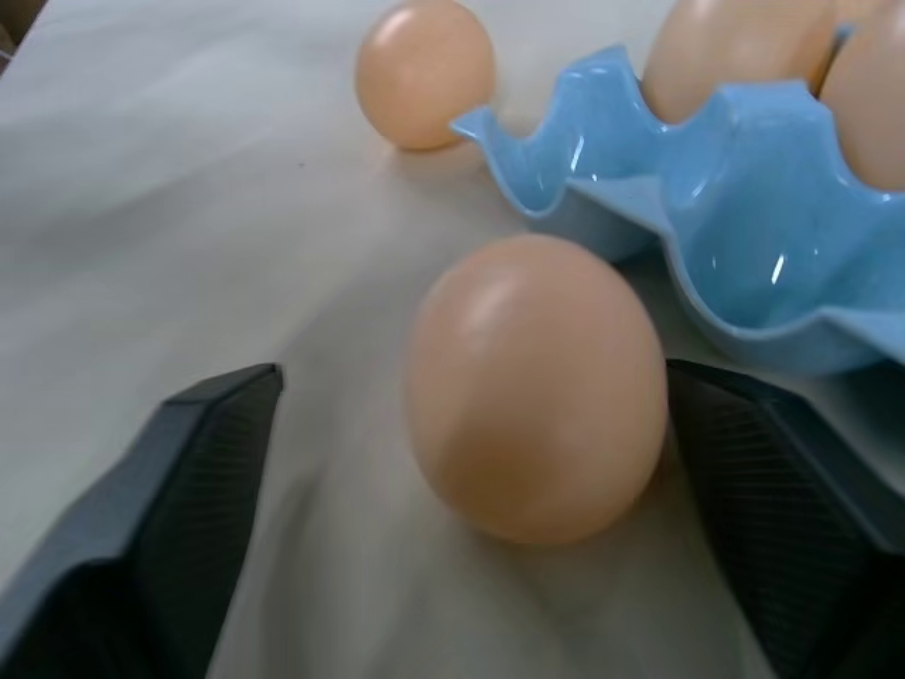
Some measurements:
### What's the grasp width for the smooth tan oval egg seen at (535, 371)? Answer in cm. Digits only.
3.7

